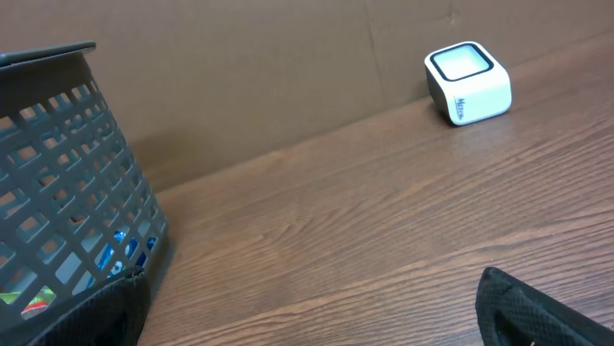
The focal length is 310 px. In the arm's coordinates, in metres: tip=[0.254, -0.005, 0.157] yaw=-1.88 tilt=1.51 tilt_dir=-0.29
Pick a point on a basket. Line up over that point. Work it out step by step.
Basket: at (83, 225)
Where the gripper would land: below the image
Error right in the image ≈ -0.230 m
Error up in the image ≈ 0.157 m
Image right, in the arm's axes = (cos(yaw), sin(yaw)) = (cos(-1.88), sin(-1.88)) = (-0.304, -0.953)
Image up, in the arm's axes = (-sin(yaw), cos(yaw)) = (0.953, -0.304)
Move = error right · image right + error up · image up = -0.230 · (-0.304, -0.953) + 0.157 · (0.953, -0.304) = (0.220, 0.171) m
New position = tip + move = (0.254, -0.005) + (0.220, 0.171) = (0.474, 0.166) m
Distance to move = √(0.220² + 0.171²) = 0.279 m
Lined up before moving (within 0.02 m)? 0.279 ≥ 0.02, so no
